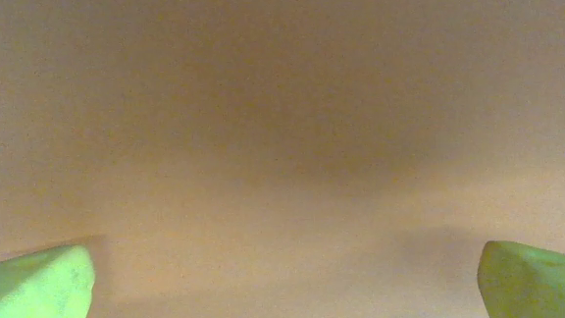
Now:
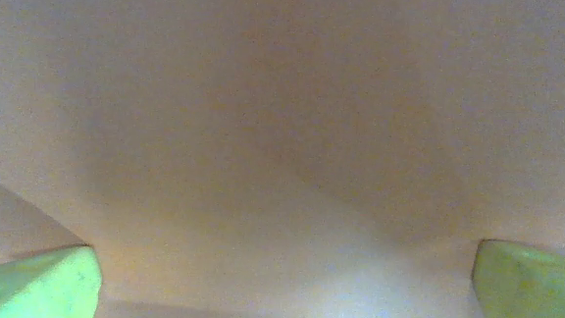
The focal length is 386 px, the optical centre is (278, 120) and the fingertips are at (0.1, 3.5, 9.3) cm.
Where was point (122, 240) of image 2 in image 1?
[114, 233]
